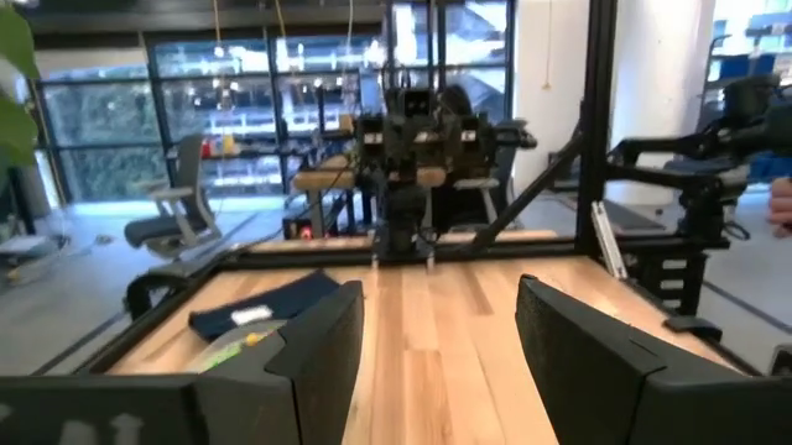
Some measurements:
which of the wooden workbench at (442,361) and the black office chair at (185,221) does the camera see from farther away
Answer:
the black office chair
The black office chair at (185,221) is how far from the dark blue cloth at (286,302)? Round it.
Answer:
90 in
